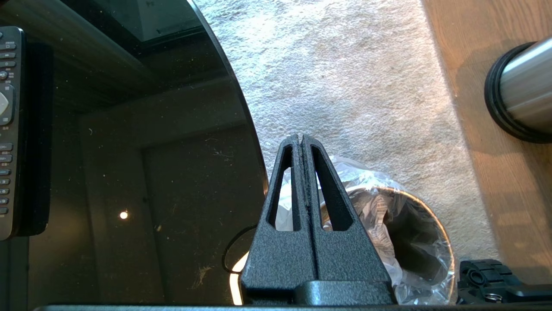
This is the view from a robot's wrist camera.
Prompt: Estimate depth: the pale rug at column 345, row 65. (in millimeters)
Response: The depth is 685 mm.

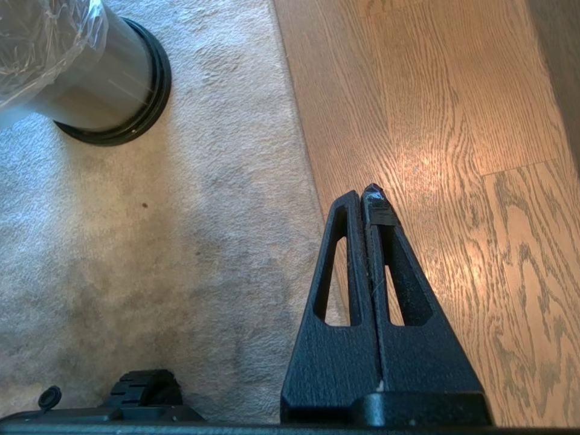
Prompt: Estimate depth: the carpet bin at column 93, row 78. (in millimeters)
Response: The depth is 547 mm.

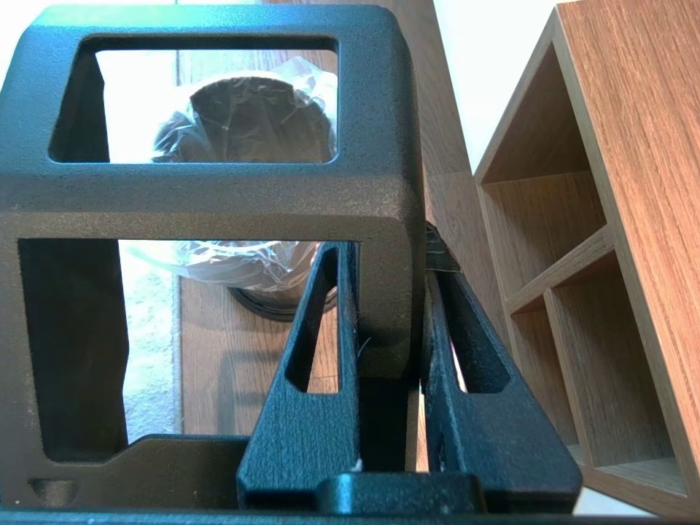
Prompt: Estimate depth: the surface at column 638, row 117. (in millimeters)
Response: The depth is 351 mm.

